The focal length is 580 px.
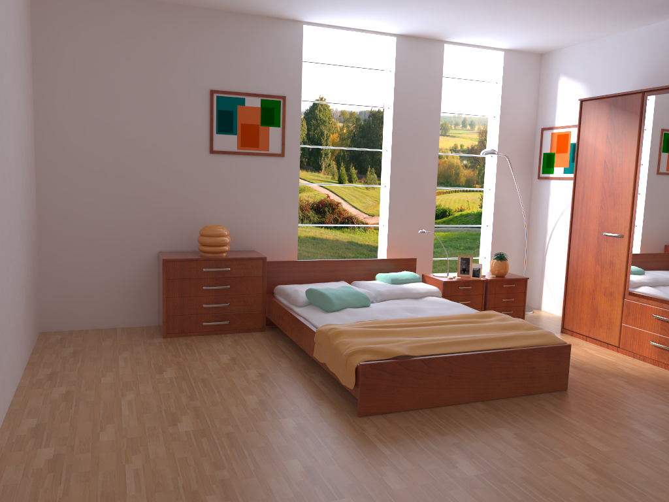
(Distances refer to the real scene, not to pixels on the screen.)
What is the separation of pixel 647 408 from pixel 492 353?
95 centimetres

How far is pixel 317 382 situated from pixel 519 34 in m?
3.61

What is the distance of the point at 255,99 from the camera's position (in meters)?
4.90

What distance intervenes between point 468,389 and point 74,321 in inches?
123

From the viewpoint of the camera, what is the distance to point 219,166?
486 centimetres

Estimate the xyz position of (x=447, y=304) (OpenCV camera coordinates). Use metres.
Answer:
(0.89, 0.42, 4.57)

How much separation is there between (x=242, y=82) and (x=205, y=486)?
344 cm

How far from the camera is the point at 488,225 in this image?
236 inches

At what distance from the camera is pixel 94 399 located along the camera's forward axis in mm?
3227

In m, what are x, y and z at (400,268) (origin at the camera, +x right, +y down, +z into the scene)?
(0.61, 0.17, 5.33)

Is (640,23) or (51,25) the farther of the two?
(640,23)

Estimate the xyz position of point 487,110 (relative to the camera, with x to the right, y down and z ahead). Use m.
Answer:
(2.00, -1.85, 7.61)

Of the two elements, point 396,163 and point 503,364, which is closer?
point 503,364

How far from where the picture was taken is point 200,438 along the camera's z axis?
279cm

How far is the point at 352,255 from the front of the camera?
301 inches

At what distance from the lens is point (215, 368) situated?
3.80 meters

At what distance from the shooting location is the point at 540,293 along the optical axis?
19.5 ft

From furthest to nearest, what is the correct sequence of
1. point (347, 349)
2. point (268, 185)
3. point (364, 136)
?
point (364, 136)
point (268, 185)
point (347, 349)

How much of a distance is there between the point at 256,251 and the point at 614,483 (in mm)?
3259

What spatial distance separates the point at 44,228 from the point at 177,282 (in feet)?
3.60

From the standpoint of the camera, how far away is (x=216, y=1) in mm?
4480

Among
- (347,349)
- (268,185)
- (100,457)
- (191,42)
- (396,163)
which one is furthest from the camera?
(396,163)

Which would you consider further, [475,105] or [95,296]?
[475,105]
